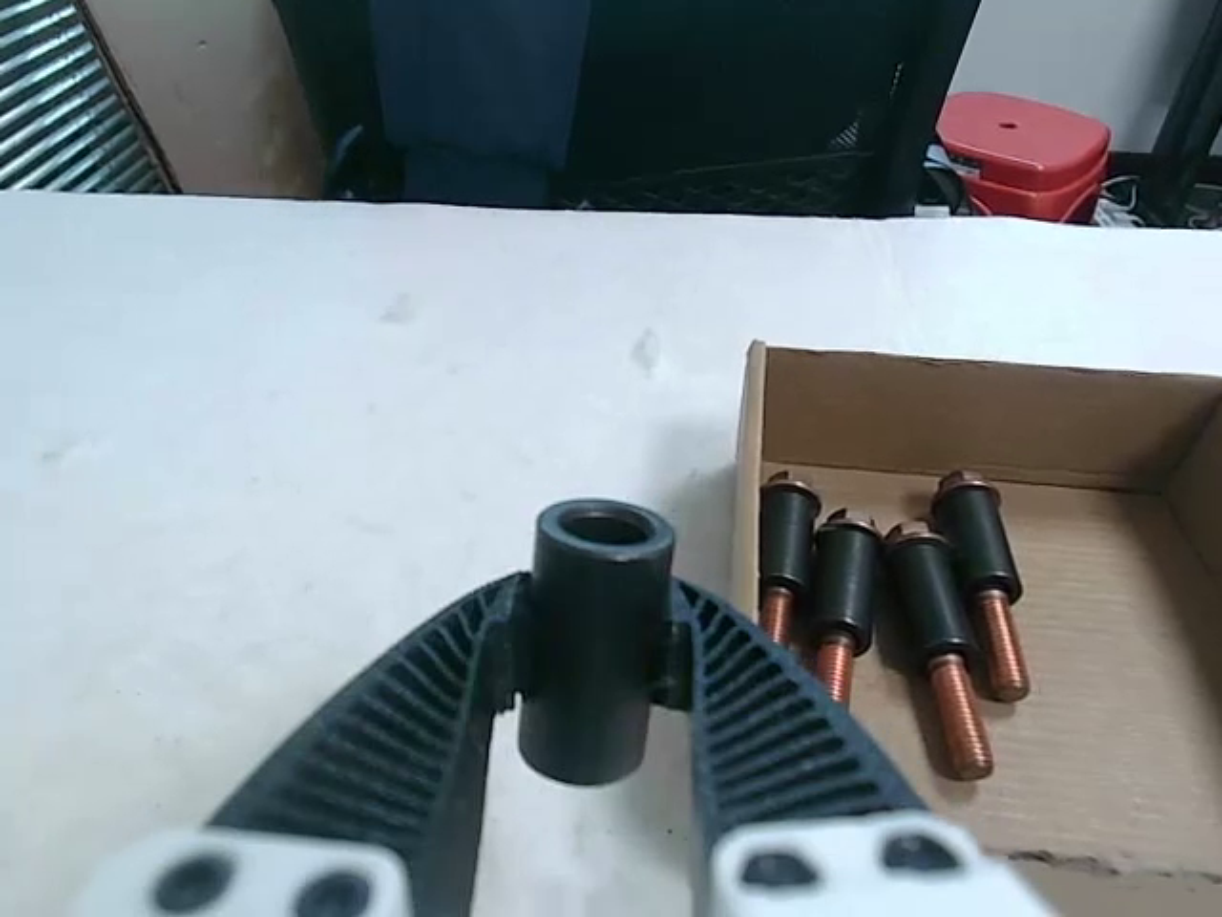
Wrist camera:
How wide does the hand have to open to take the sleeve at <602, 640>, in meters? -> roughly 0.021 m
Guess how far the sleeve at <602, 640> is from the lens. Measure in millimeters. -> roughly 123 mm
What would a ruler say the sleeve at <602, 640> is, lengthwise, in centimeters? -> roughly 4.3 cm
